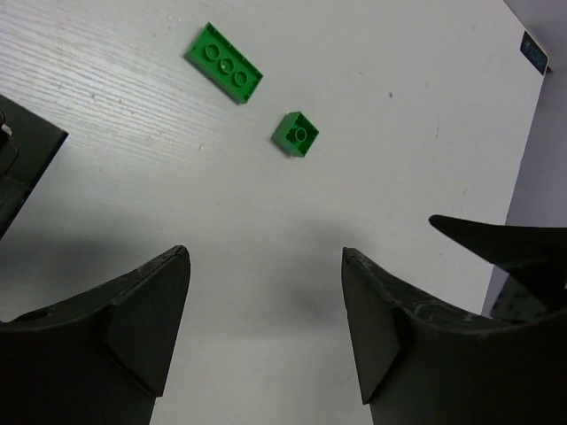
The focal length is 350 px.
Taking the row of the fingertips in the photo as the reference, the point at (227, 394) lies below it.
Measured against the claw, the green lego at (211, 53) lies left.
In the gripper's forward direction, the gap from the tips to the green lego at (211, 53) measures 20.9 cm.
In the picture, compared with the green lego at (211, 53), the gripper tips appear lower.
